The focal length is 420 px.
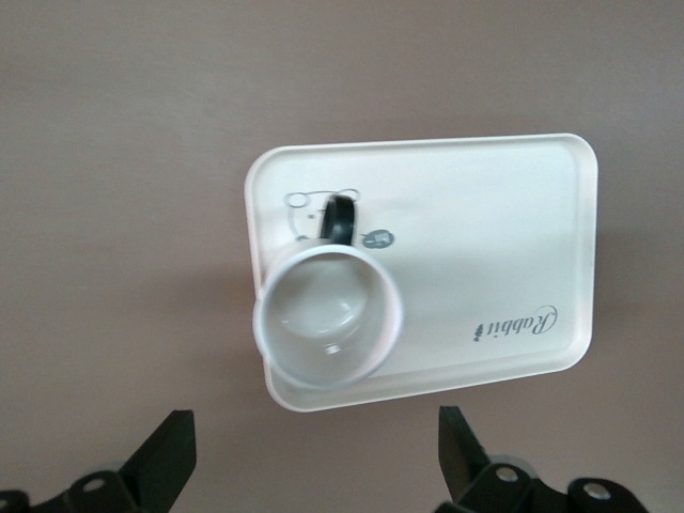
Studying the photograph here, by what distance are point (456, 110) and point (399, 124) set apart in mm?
52

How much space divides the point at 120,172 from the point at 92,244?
58 millimetres

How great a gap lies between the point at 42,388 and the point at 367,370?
25.4cm

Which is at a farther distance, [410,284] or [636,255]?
[636,255]

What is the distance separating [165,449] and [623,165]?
0.432 metres

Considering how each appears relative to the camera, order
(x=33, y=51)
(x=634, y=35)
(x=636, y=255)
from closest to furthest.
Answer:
(x=33, y=51), (x=634, y=35), (x=636, y=255)

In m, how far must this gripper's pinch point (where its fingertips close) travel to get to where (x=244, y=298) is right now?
0.189

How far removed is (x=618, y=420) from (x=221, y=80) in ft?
1.630

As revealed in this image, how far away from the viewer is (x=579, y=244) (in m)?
0.386

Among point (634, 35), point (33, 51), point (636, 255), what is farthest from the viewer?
point (636, 255)

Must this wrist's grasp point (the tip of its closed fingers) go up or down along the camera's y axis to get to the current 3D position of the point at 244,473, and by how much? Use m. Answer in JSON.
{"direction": "down", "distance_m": 0.123}

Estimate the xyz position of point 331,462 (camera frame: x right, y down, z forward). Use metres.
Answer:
(-0.012, 0.182, 0.373)

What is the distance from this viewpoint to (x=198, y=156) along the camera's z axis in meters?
0.313

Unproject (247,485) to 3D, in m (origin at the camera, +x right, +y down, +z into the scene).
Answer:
(-0.086, 0.197, 0.360)

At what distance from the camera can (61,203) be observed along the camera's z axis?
30.1 cm

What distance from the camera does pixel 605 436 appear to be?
16.84 inches

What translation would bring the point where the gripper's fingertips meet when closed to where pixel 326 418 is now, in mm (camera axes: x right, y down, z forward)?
(-6, 77, 201)

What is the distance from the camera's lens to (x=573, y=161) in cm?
37.2

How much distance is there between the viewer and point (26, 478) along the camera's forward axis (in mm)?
324

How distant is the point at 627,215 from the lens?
0.392 metres

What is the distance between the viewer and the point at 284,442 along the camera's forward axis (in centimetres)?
36.1

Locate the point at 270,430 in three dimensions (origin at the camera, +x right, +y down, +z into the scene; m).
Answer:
(-0.064, 0.146, 0.357)

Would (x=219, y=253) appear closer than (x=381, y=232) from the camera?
Yes

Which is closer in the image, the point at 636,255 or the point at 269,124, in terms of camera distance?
the point at 269,124

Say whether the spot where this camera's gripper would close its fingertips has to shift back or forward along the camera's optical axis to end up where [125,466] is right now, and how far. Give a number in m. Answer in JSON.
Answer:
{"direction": "back", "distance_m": 0.048}

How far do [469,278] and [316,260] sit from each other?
0.458 ft

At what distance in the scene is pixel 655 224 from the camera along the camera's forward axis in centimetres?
39.9
